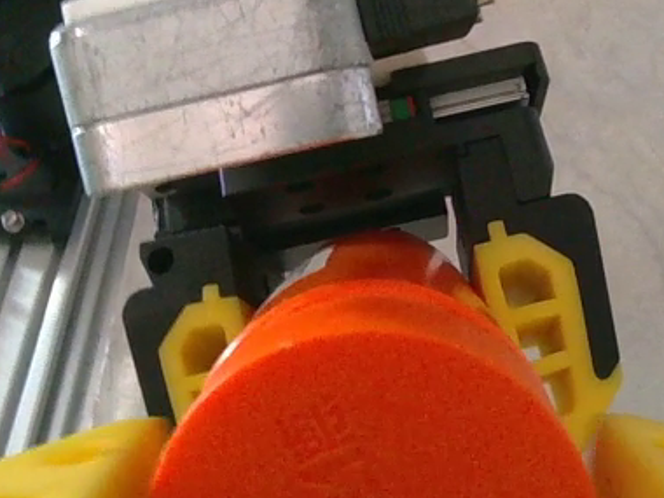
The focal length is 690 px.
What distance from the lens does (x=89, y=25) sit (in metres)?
0.087

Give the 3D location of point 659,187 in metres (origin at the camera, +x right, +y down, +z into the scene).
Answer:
(0.231, -0.043, 0.470)

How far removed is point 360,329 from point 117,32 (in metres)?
0.049

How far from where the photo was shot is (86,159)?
9.0 cm

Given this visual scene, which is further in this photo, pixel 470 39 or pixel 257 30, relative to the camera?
pixel 470 39

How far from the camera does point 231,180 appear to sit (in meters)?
0.149

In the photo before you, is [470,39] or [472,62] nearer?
[472,62]

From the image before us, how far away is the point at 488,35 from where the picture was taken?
555mm

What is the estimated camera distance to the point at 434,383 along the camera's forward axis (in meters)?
0.070

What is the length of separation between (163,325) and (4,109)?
36.0 centimetres

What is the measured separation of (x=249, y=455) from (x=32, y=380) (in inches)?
15.35

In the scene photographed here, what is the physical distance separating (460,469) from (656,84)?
20.95 inches

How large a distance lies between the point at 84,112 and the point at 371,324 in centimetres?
4.6

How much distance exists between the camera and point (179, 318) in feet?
0.481

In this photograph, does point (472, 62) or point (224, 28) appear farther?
point (472, 62)

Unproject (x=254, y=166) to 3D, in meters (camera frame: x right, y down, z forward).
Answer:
(-0.017, -0.018, 0.148)

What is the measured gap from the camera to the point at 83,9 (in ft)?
0.292

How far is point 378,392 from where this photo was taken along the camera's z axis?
7.0 cm

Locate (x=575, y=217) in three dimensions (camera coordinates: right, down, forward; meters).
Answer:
(0.050, -0.007, 0.139)

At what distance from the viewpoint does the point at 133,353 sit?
0.491 feet

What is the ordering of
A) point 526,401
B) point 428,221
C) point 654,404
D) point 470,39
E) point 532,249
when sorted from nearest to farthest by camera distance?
point 526,401 < point 532,249 < point 428,221 < point 654,404 < point 470,39

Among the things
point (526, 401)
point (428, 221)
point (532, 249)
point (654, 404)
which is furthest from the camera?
point (654, 404)
